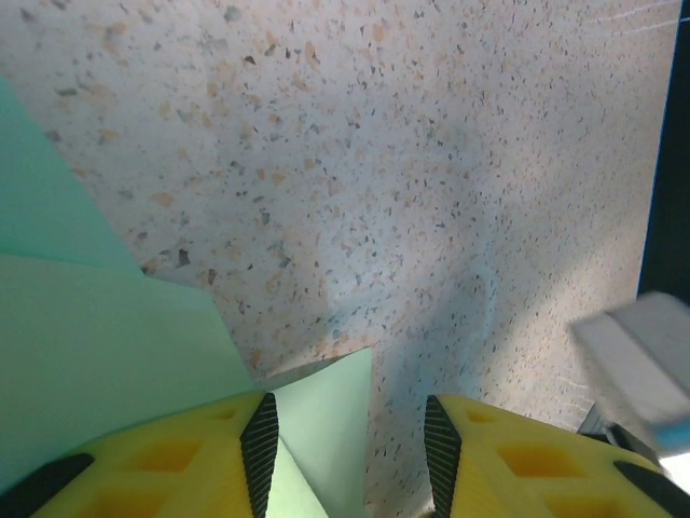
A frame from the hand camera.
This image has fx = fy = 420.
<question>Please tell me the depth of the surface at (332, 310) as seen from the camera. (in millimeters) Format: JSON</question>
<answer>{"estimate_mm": 111}</answer>
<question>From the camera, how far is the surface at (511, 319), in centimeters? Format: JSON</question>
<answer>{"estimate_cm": 20}</answer>
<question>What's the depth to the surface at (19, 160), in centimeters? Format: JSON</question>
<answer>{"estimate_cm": 6}</answer>
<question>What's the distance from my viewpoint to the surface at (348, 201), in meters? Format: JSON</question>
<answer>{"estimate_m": 0.11}</answer>
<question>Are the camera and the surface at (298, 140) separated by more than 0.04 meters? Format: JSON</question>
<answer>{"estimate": true}</answer>
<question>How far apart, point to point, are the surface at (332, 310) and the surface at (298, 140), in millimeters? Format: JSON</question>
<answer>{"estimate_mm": 44}</answer>
